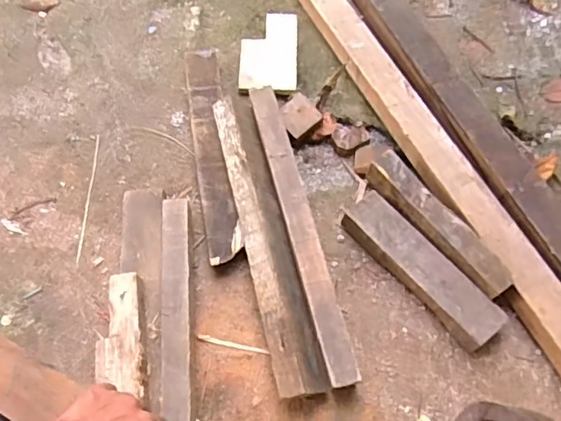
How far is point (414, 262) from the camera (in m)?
0.732
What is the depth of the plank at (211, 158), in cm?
83.6
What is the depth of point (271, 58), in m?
0.954
